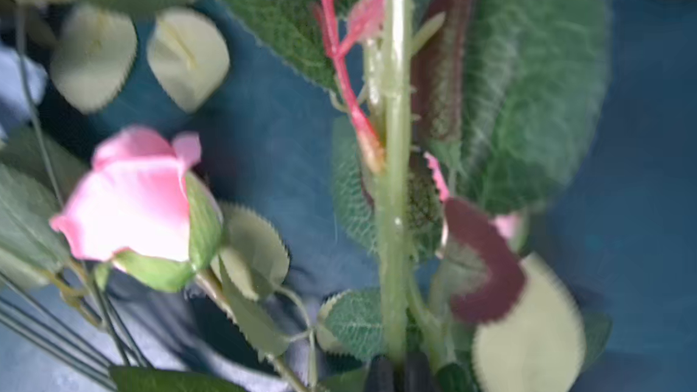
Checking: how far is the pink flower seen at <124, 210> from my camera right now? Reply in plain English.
Roughly 15.2 centimeters from the viewpoint.
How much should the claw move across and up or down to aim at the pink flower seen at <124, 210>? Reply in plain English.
Just 10.4 centimeters to the left and 0.2 centimeters up.
